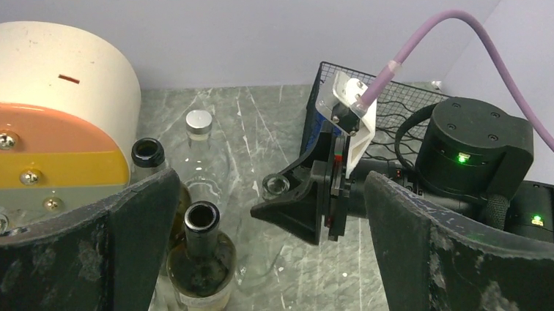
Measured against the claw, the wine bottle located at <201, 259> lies left.
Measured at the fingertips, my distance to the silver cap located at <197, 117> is 277 mm.
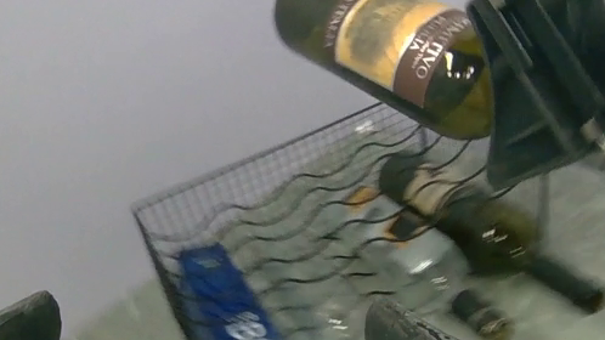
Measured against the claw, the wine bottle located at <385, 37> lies right.
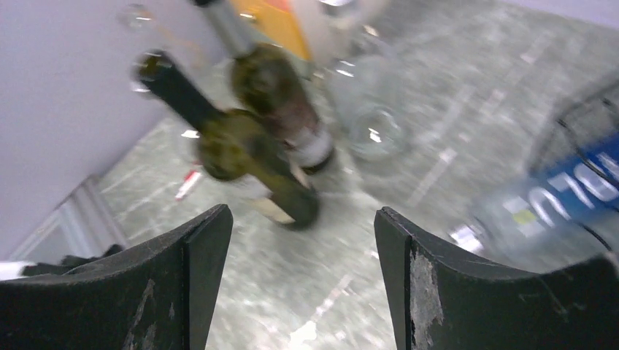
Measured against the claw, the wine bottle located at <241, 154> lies left.
